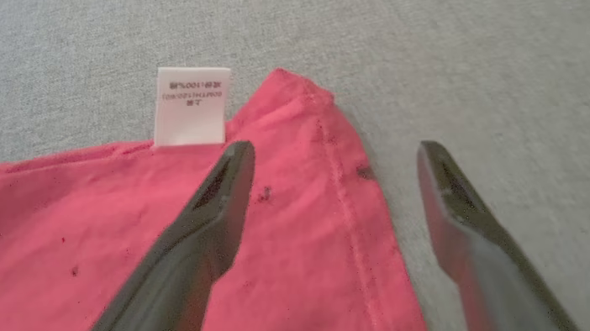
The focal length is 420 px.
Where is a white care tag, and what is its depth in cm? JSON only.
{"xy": [181, 126], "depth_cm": 17.0}
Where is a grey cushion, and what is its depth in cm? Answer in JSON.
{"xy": [540, 13], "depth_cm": 19.9}
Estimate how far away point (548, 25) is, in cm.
19.5
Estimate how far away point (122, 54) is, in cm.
20.9
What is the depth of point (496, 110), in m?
0.17
